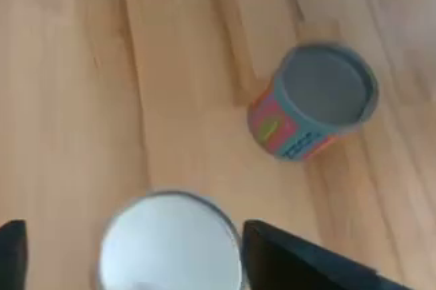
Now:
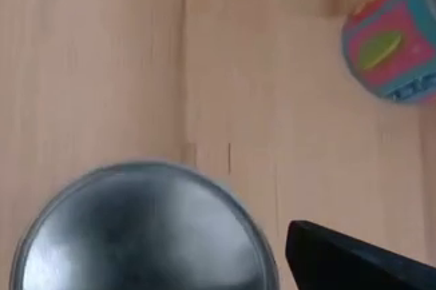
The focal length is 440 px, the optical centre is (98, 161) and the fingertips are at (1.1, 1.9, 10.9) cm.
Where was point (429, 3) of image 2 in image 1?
[287, 99]
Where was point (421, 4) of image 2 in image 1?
[283, 99]
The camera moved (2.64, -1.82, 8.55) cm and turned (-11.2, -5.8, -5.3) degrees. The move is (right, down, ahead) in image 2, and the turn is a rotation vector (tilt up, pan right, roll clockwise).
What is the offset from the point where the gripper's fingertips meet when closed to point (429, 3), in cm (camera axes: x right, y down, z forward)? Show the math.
In image 1: (287, 99)
Lens distortion: small
With the camera's turn undone = (287, 99) rotated by (11.2, 5.8, 5.3) degrees = (363, 24)
Shift in x = 363 - 429 = -66 px
Pixels from centre = 363 - 98 = 265 px
Depth = (focal length * move right - pixels from centre * move ahead) / shift = (440 * 2.64 - 265 * 8.55) / (-66) = (1161.6 - 2265.75) / (-66) = -1104.15 / (-66) = 16.7 cm
Right of the camera ≈ 12.8 cm
Down from the camera ≈ -6.2 cm
Offset = (right, down, depth) - fingertips = (12.8, -6.2, 16.7) - (1.1, 1.9, 10.9) = (11.7, -8.1, 5.8) cm
Would closing now pinch that exact spot? no
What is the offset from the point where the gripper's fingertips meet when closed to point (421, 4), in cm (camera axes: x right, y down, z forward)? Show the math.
In image 1: (283, 99)
Lens distortion: small
With the camera's turn undone = (283, 99) rotated by (11.2, 5.8, 5.3) degrees = (358, 24)
Shift in x = 358 - 421 = -63 px
Pixels from centre = 358 - 98 = 260 px
Depth = (focal length * move right - pixels from centre * move ahead) / shift = (440 * 2.64 - 260 * 8.55) / (-63) = (1161.6 - 2223) / (-63) = -1061.4 / (-63) = 16.8 cm
Right of the camera ≈ 12.6 cm
Down from the camera ≈ -6.1 cm
Offset = (right, down, depth) - fingertips = (12.6, -6.1, 16.8) - (1.1, 1.9, 10.9) = (11.5, -8.0, 5.9) cm
Would closing now pinch that exact spot? no
